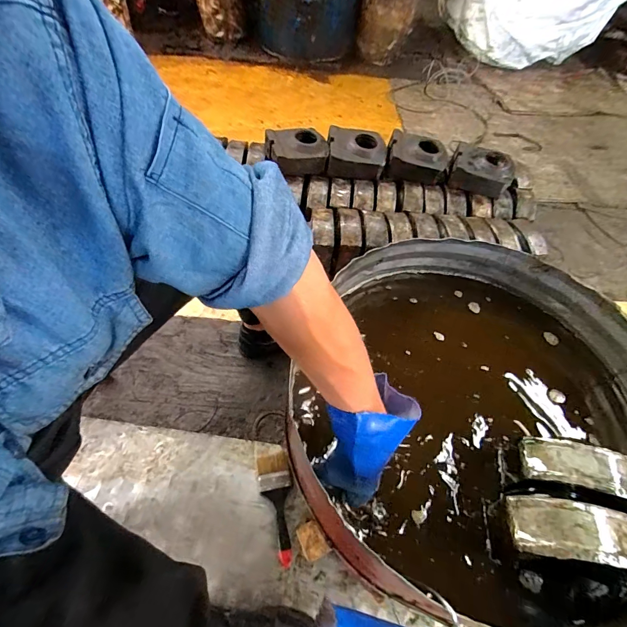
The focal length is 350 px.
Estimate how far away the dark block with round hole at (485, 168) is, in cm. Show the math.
Edges: (451, 163), (514, 178)
Actual size across the line of sight ≈ 21.7 cm
Apparent size = √((514 − 451)² + (178 − 163)²) = 65 px
Distance from the camera = focal length × actual size ÷ apparent size = 350 × 21.7 ÷ 65 = 116.8 cm
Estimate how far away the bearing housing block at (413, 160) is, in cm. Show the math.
Edges: (388, 152), (448, 166)
Actual size across the line of sight ≈ 20.9 cm
Apparent size = √((448 − 388)² + (166 − 152)²) = 62 px
Distance from the camera = focal length × actual size ÷ apparent size = 350 × 20.9 ÷ 62 = 118.0 cm
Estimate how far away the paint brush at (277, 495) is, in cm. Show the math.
Edges: (270, 452), (287, 568)
Actual size across the line of sight ≈ 23.9 cm
Apparent size = √((287 − 270)² + (568 − 452)²) = 117 px
Distance from the camera = focal length × actual size ÷ apparent size = 350 × 23.9 ÷ 117 = 71.5 cm
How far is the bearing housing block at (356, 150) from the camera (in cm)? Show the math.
Edges: (328, 153), (387, 153)
Actual size across the line of sight ≈ 19.1 cm
Apparent size = 387 − 328 = 59 px
Distance from the camera = focal length × actual size ÷ apparent size = 350 × 19.1 ÷ 59 = 113.3 cm
